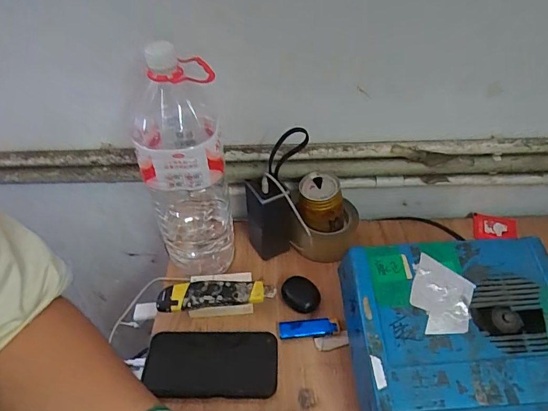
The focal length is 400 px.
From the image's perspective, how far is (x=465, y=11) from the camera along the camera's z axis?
0.301 metres

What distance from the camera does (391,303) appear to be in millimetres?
438

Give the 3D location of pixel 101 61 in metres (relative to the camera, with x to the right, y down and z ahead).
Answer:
(-0.207, -0.173, 0.482)

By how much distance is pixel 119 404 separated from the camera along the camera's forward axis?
1.076 ft

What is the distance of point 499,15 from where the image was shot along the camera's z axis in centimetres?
34.5

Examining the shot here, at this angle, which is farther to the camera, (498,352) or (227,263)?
(227,263)

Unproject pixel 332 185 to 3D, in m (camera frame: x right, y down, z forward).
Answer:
(0.086, -0.030, 0.593)

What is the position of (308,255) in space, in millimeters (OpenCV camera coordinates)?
(55, 79, 636)

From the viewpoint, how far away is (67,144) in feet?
1.980

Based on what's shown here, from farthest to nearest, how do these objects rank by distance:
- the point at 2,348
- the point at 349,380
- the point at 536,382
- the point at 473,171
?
1. the point at 473,171
2. the point at 349,380
3. the point at 536,382
4. the point at 2,348

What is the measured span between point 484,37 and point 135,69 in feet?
1.194

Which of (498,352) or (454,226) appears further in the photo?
(454,226)

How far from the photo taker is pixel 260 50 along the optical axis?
42.9 cm

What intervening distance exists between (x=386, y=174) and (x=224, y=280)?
11.70 inches

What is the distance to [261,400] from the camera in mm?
488

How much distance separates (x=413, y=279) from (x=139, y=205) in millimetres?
446

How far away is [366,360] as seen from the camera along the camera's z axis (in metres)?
0.414

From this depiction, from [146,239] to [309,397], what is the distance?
1.369ft

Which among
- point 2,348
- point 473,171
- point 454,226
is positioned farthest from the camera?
point 454,226

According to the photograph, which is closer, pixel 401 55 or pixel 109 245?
pixel 401 55

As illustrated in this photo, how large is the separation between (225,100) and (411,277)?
0.376 meters

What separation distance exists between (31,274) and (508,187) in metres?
0.675

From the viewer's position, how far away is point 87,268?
2.663 feet
